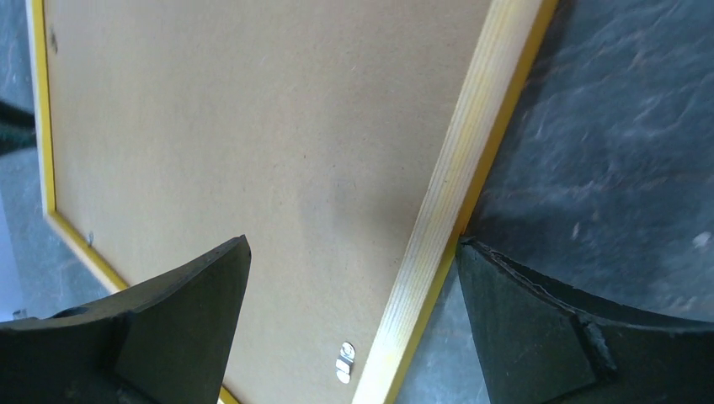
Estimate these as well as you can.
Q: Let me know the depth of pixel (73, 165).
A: 15in
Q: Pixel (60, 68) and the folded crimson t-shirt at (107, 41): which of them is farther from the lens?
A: not found
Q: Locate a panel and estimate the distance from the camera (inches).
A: (236, 125), 9in
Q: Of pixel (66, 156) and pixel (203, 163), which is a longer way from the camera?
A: pixel (66, 156)
